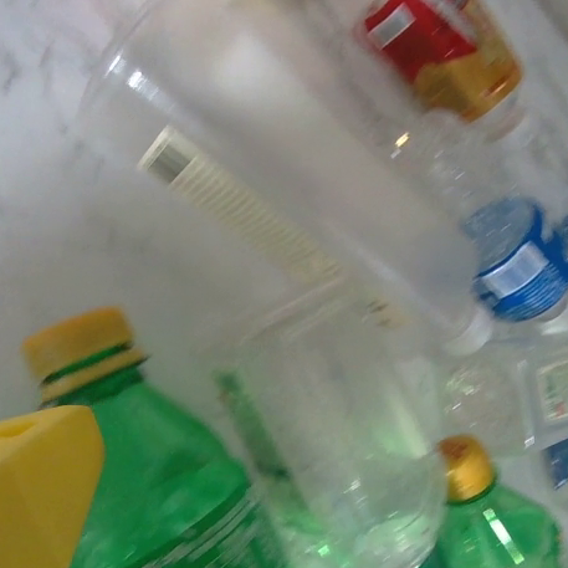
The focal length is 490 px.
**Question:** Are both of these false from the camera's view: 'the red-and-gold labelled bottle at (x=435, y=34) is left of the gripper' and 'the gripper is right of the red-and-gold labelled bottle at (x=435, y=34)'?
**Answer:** Yes.

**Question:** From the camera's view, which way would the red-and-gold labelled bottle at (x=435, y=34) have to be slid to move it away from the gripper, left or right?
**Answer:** Right.

